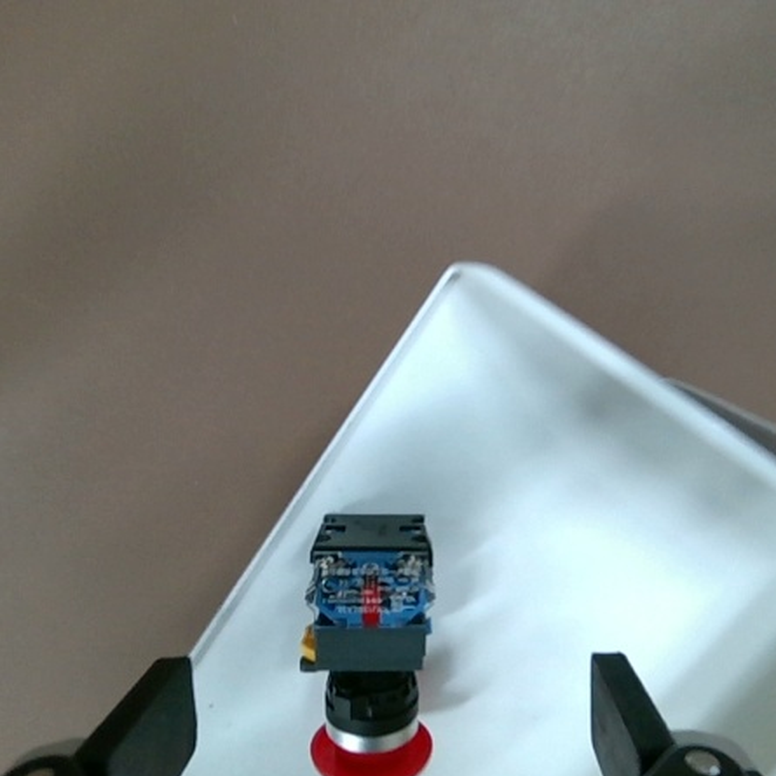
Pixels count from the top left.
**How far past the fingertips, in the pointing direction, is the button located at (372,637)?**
~3.0 centimeters

